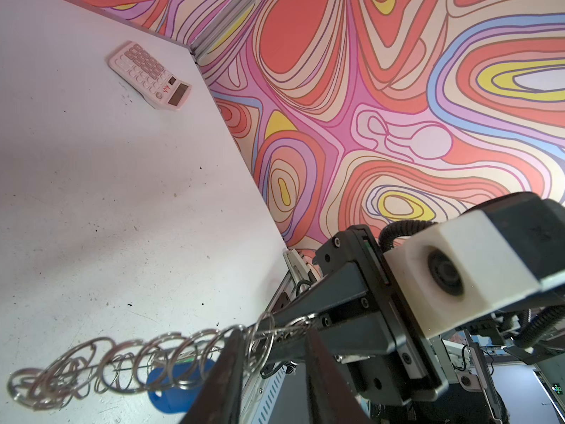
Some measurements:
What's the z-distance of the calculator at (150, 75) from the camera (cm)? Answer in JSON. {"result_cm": 50.6}
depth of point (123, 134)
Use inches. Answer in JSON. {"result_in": 16.7}
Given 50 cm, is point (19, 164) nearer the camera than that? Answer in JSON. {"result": true}
